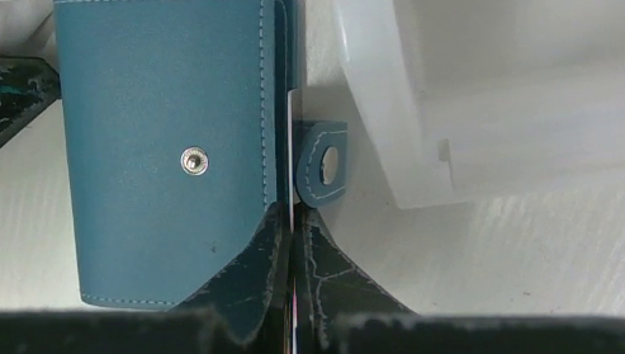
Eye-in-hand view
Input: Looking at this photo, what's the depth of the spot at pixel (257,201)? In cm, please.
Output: 16.7 centimeters.
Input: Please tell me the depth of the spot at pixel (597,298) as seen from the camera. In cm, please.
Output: 17.0 centimeters.
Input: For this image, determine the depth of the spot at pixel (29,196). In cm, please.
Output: 20.5 centimeters.
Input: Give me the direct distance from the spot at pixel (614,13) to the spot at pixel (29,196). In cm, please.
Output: 20.5 centimeters.
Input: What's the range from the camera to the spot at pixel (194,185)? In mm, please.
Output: 169 millimeters.
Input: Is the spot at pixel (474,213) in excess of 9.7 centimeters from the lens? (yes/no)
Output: Yes.
